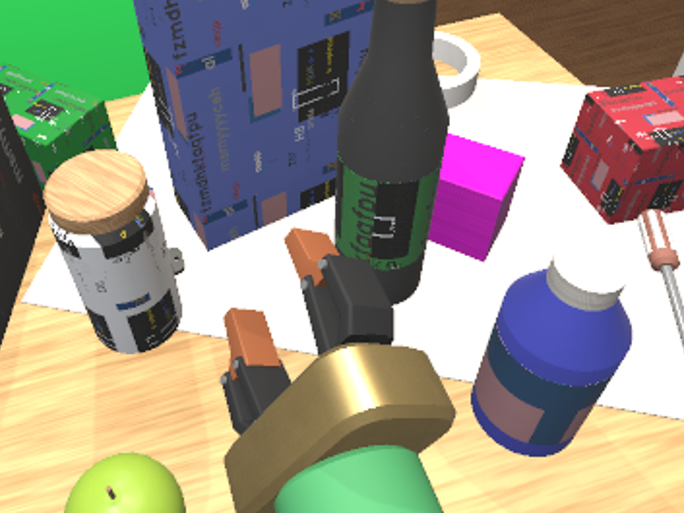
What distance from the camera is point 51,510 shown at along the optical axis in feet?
1.147

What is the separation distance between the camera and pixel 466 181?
43.3 centimetres

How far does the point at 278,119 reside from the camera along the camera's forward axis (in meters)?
0.416

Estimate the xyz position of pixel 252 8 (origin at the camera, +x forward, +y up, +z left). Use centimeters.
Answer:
(34.6, 14.0, 5.0)

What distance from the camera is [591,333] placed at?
1.019 ft

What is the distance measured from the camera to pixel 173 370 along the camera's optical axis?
0.407 metres

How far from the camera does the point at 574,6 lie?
1.936 meters

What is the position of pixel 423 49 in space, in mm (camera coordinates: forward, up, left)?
(311, 101, -38)

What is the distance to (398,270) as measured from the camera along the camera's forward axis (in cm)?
41.7

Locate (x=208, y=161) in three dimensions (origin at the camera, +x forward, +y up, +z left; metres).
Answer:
(0.406, 0.062, 0.087)

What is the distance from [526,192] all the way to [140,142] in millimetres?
322

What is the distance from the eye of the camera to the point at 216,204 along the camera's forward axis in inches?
17.24

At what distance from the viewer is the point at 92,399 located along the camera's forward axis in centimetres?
39.1
